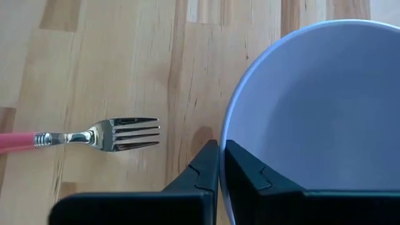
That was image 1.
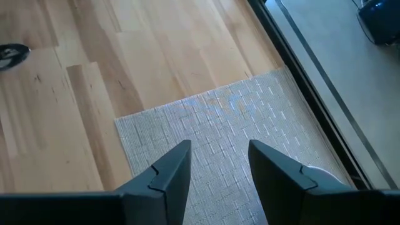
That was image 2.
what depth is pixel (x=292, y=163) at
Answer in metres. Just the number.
0.077
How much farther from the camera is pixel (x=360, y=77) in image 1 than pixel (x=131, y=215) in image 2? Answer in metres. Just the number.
0.091
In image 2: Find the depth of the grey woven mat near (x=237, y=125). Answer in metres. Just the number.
0.359
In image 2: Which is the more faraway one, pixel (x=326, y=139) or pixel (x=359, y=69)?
pixel (x=359, y=69)
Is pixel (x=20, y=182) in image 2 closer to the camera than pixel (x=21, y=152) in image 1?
No.
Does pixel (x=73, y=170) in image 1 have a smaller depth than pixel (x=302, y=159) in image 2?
Yes.
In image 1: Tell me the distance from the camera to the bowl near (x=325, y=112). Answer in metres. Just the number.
0.138
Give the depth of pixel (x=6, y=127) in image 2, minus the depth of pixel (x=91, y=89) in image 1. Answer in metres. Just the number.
0.088
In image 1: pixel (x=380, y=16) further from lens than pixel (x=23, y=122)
Yes.
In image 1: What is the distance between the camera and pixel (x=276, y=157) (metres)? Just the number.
0.136
